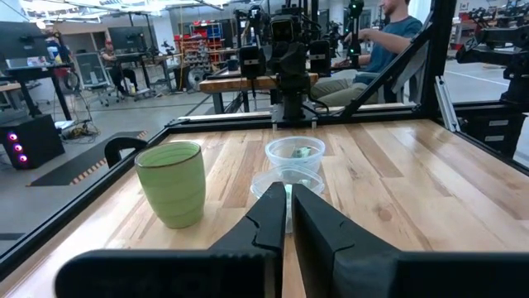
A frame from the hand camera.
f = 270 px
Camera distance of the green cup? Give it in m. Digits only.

0.327

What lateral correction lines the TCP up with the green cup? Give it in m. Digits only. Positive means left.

0.129

